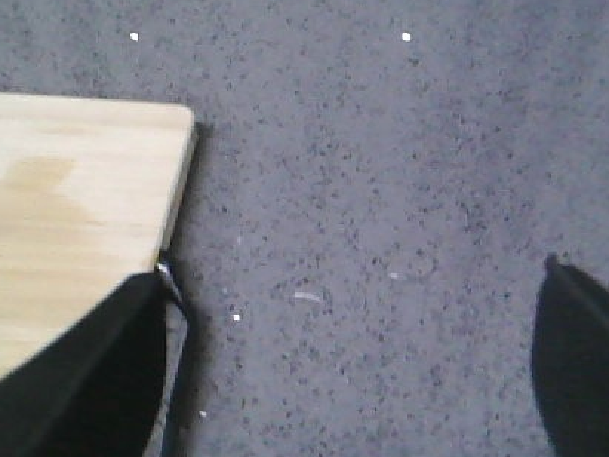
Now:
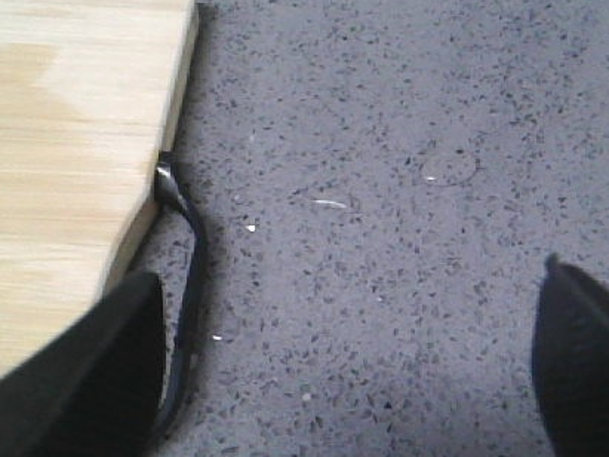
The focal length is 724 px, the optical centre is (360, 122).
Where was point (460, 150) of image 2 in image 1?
[420, 251]
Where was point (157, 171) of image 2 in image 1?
[157, 267]
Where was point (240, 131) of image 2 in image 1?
[229, 233]
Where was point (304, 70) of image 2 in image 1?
[286, 181]
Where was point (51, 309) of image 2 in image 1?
hidden
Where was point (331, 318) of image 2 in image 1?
[304, 396]
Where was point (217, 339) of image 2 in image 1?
[203, 414]
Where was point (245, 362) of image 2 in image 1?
[227, 435]
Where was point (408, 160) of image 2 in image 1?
[374, 260]
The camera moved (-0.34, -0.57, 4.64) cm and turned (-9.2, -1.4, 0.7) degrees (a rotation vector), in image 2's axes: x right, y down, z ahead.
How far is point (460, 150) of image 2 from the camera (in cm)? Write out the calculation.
Match in image 1: (420, 251)
Lens distortion: small
With the camera's turn undone = (420, 251) rotated by (9.2, 1.4, -0.7) degrees = (438, 133)
Disparity in x = 438 - 460 = -22 px
Pixels from centre = 438 - 360 = 78 px
Depth = (focal length * move right - pixels from centre * move ahead) / disparity = (724 * (-0.34) - 78 * 4.64) / (-22) = (-246.16 - 361.92) / (-22) = -608.08 / (-22) = 27.6 cm
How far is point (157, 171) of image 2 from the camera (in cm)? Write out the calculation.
Match in image 1: (157, 267)
Lens distortion: small
With the camera's turn undone = (157, 267) rotated by (9.2, 1.4, -0.7) degrees = (181, 151)
Disparity in x = 181 - 157 = 24 px
Pixels from centre = 181 - 360 = -179 px
Depth = (focal length * move right - pixels from centre * move ahead) / disparity = (724 * (-0.34) - (-179) * 4.64) / 24 = (-246.16 - (-830.56)) / 24 = 584.4 / 24 = 24.3 cm
